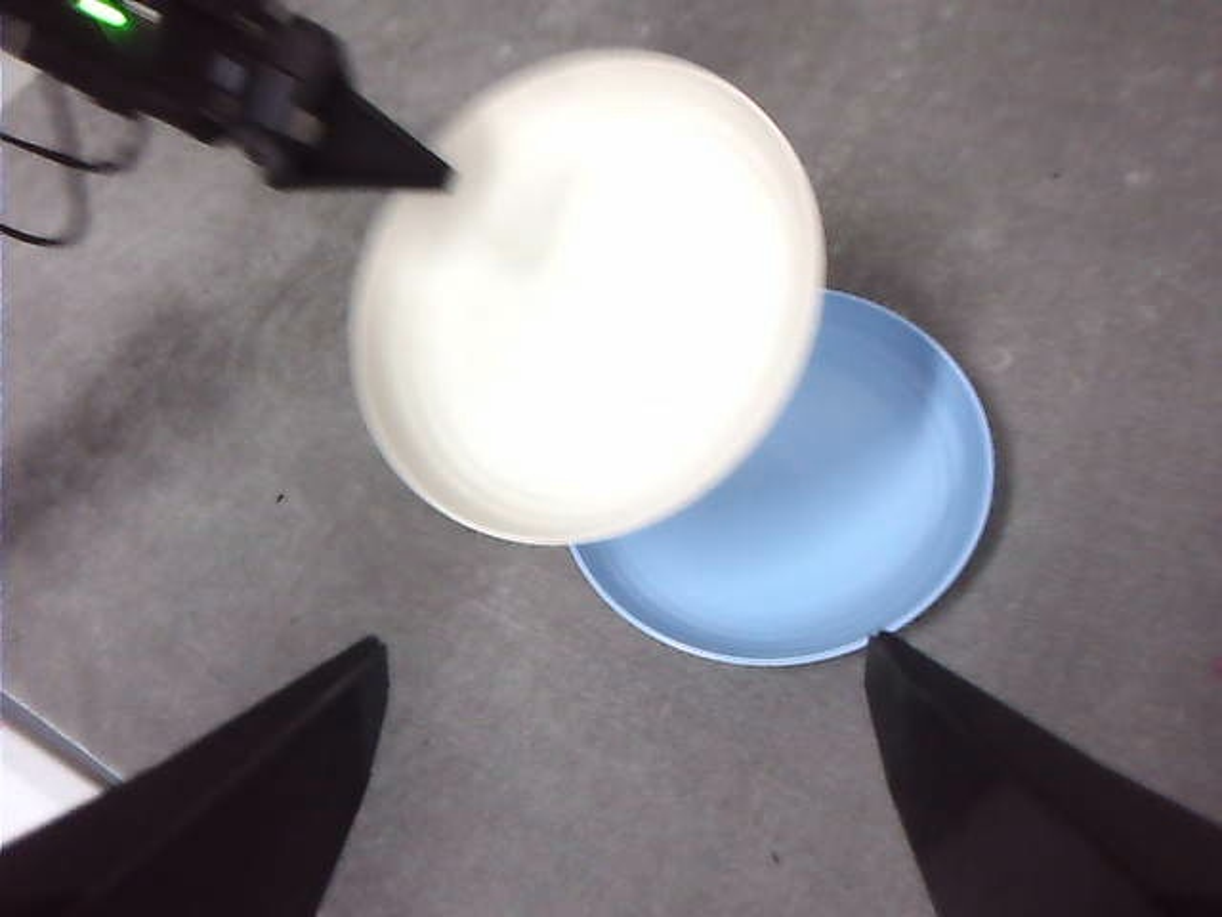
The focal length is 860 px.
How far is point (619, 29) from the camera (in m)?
0.611
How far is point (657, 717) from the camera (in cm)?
37.7
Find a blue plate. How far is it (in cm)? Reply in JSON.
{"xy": [841, 518], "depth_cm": 40.2}
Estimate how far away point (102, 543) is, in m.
0.480
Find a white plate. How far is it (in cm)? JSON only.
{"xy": [594, 295], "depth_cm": 35.7}
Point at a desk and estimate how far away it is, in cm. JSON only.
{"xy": [1070, 190], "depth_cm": 47.0}
